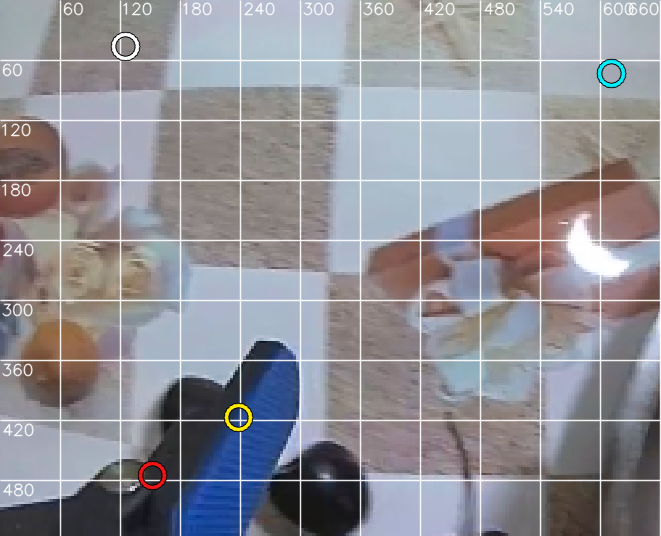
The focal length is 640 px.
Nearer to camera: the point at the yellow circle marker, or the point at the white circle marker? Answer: The point at the yellow circle marker
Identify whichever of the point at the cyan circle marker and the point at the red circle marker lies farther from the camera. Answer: The point at the cyan circle marker
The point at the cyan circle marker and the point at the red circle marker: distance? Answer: 0.186 metres
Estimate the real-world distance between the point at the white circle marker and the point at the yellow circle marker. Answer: 0.180 metres
